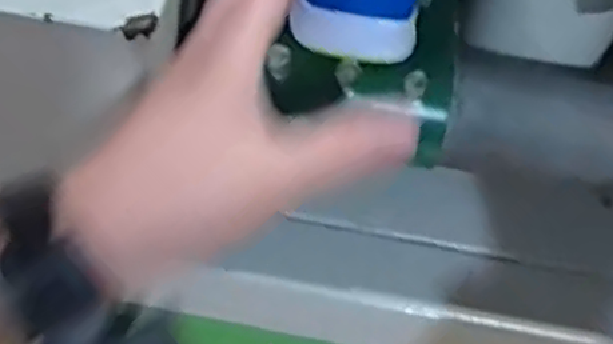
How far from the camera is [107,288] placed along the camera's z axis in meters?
0.314

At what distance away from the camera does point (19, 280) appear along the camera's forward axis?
300 millimetres

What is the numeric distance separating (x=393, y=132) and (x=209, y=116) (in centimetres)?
7.0

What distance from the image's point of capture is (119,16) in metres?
0.367

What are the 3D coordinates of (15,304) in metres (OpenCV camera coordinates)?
(-0.102, 0.047, 0.303)

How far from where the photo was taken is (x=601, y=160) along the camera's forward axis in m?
0.443

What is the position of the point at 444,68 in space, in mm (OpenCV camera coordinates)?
(69, -53, 446)

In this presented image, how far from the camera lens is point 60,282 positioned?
12.03 inches

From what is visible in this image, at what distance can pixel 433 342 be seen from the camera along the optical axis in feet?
1.666

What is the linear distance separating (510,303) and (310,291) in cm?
11.3

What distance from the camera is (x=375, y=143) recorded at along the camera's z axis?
33.0cm

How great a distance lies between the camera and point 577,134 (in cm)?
44.1

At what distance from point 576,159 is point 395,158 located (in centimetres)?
15.0

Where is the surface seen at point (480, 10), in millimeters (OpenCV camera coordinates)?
(109, -104, 557)

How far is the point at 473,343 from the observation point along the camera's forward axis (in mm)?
508

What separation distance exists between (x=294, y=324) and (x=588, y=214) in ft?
0.637
